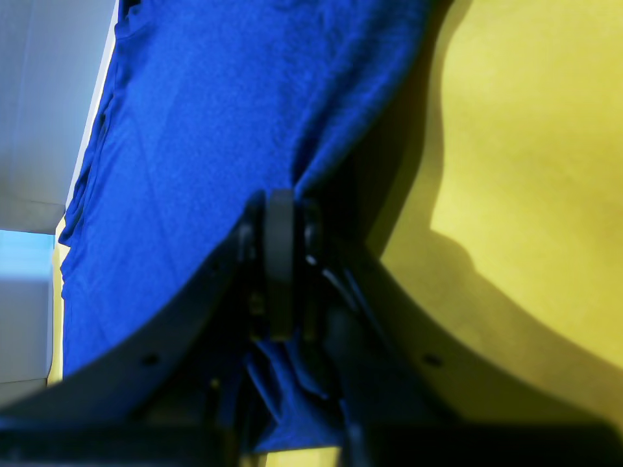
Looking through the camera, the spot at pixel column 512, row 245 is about 101 millimetres away.
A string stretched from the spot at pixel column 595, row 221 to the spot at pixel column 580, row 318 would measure 25 millimetres.
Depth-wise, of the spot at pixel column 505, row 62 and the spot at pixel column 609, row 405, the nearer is the spot at pixel column 609, row 405.
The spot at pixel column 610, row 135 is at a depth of 87 millimetres.
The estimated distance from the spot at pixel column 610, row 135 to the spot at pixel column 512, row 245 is 35 millimetres.
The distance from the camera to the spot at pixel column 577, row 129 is 92 millimetres.
